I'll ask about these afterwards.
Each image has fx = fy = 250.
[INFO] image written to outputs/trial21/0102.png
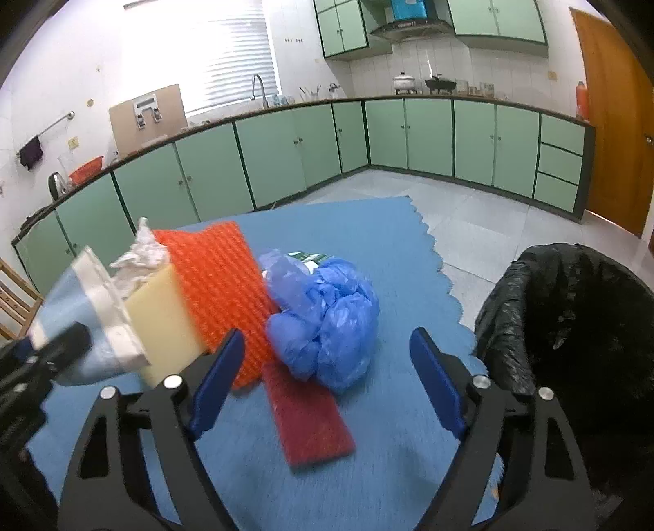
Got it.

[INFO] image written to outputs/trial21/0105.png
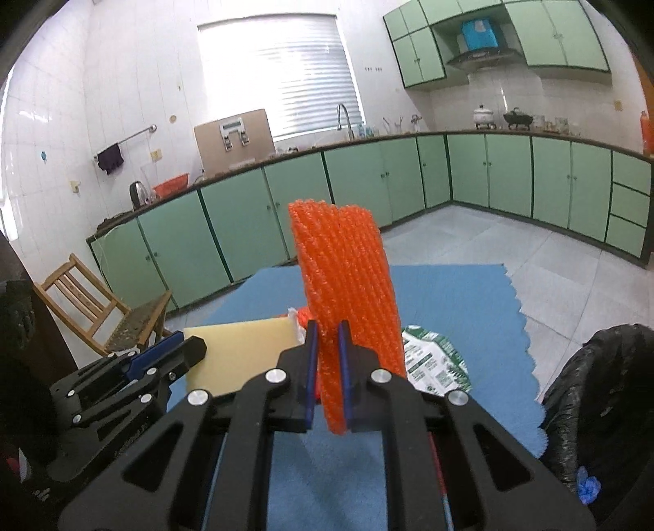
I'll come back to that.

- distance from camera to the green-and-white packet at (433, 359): 23.1 centimeters
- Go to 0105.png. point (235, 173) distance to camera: 138.7 centimeters
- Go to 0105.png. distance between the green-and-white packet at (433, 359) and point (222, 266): 153.2 centimeters
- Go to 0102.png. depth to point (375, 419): 14.4 centimeters
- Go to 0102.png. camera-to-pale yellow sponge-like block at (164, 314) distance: 16.4 centimeters
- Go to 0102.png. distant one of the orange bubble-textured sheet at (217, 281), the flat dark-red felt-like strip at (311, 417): the orange bubble-textured sheet
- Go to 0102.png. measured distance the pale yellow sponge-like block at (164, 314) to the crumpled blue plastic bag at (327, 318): 12.9 centimeters
